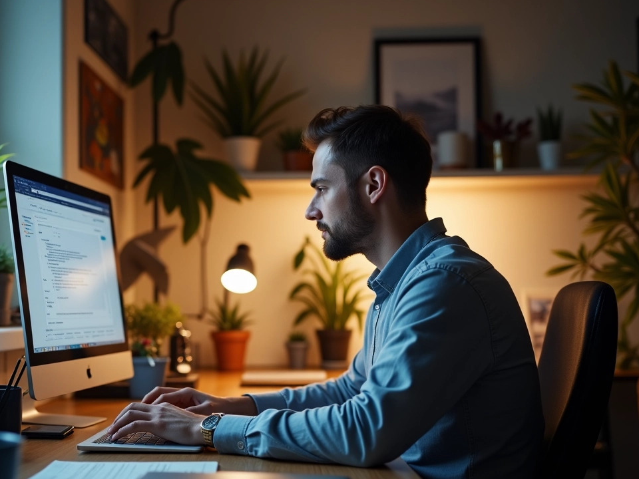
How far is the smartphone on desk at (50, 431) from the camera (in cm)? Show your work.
Edge pixels: (21, 430), (72, 432)
Real span ≈ 9.9 cm
Apparent span = √((72 - 21)² + (432 - 430)²) = 51 px
Focal length ≈ 710 px
Depth = focal length × real span / apparent span = 710 × 9.9 / 51 = 137.8 cm
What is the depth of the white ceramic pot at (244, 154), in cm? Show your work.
Edge pixels: (224, 145), (260, 145)
Real span ≈ 15.3 cm
Apparent span = 260 - 224 = 36 px
Depth = focal length × real span / apparent span = 710 × 15.3 / 36 = 301.8 cm
